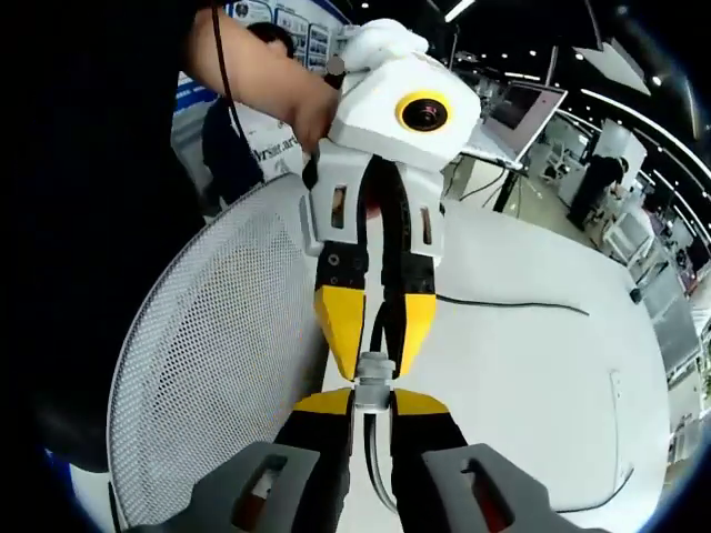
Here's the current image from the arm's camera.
between the surface at x=252, y=391 and the gland near x=376, y=395 which is further from camera

The surface at x=252, y=391

Is the surface at x=516, y=365 in excess of 20 inches from the lens? Answer yes or no.

No

Camera-wise, the surface at x=427, y=198 or the surface at x=301, y=185, which is closer?

The surface at x=427, y=198

Which is the closer of the two, the surface at x=216, y=414 or the surface at x=479, y=435?

The surface at x=216, y=414

